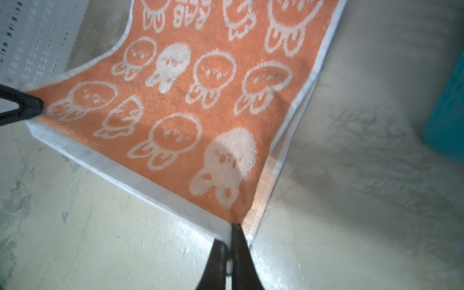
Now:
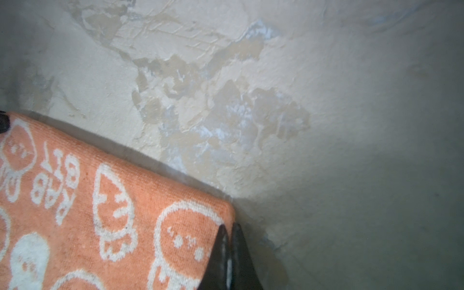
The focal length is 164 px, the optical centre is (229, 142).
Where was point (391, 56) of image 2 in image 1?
out of view
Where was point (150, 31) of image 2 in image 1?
out of view
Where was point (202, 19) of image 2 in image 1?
out of view
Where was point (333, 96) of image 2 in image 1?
out of view
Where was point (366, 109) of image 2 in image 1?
out of view
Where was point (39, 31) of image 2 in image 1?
out of view
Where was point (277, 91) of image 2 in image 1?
out of view
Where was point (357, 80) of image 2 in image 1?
out of view
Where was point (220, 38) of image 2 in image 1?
out of view
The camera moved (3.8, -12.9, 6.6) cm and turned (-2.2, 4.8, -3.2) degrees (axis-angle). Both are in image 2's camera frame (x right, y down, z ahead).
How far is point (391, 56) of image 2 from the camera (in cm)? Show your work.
In image 1: out of view, so can't triangulate
Depth by eye ≈ 8.7 cm
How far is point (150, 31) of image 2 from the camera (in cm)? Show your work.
In image 1: out of view, so can't triangulate
Depth by eye ≈ 12.7 cm
